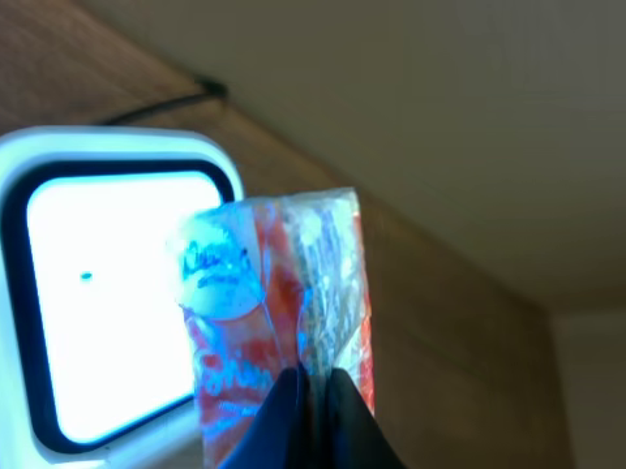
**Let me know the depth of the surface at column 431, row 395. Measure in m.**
About 0.379 m.

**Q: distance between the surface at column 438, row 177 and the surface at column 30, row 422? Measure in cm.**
About 31.9 cm.

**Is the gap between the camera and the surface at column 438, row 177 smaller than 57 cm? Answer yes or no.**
Yes.

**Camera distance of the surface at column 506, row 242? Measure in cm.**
About 46.1 cm.

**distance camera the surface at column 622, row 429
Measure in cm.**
About 59.4 cm.

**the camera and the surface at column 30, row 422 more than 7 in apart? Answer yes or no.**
No.

